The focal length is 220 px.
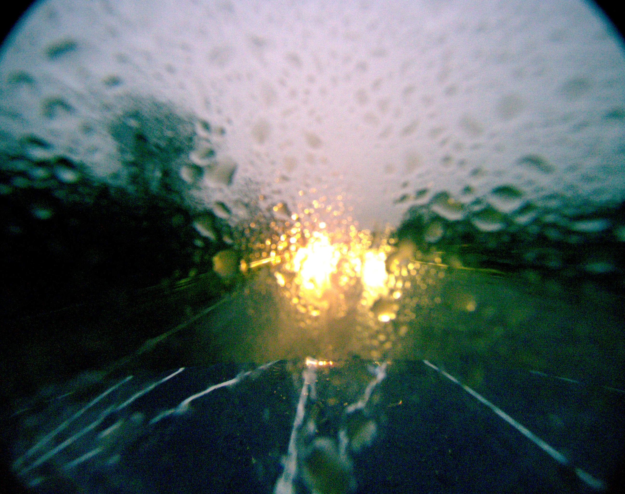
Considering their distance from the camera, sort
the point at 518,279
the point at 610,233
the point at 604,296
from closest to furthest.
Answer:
the point at 604,296 → the point at 518,279 → the point at 610,233

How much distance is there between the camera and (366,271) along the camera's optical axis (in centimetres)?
1392

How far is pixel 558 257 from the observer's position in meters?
9.42

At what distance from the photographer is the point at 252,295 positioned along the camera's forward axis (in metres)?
7.99

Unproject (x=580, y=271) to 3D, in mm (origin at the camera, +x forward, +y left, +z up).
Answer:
(9500, -11557, -954)

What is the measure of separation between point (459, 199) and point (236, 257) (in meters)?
82.5

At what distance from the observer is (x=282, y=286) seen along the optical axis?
9414mm

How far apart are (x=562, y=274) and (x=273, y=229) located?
67321mm

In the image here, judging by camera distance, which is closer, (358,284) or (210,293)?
(210,293)

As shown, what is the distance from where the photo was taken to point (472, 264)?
13807 mm

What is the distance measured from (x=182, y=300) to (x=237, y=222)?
28.0 m

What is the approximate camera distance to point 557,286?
798 cm

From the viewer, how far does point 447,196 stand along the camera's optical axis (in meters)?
63.0

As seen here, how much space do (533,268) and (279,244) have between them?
31759 millimetres

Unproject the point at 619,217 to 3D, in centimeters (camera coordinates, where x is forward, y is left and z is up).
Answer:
(5854, -8157, 846)

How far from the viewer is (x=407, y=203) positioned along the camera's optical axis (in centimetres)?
6770

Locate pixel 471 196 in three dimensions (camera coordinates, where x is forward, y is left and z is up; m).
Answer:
(68.98, -49.53, 16.66)

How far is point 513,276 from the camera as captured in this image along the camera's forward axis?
32.3 ft

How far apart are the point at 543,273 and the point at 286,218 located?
225ft

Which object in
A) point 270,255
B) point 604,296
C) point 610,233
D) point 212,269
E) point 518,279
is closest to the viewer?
point 604,296

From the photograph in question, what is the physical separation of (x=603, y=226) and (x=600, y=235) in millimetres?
2483

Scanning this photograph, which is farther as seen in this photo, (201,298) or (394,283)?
(394,283)
